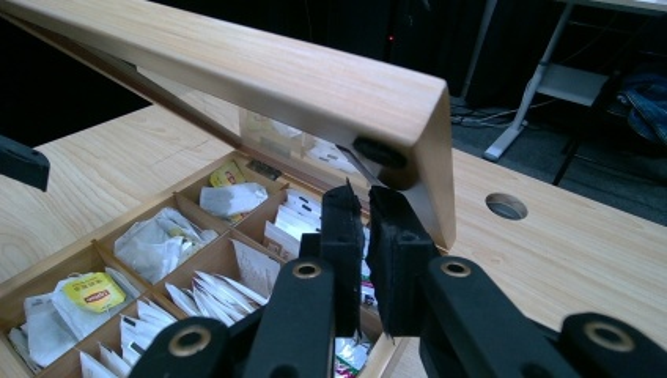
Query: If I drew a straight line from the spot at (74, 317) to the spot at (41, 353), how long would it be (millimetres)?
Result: 23
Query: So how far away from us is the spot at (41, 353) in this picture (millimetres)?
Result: 200
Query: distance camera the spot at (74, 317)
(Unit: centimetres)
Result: 21.1
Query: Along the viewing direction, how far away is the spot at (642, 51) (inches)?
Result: 52.8
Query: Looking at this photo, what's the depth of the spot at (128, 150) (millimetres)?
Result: 468
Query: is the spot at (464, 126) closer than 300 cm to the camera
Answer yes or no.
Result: Yes
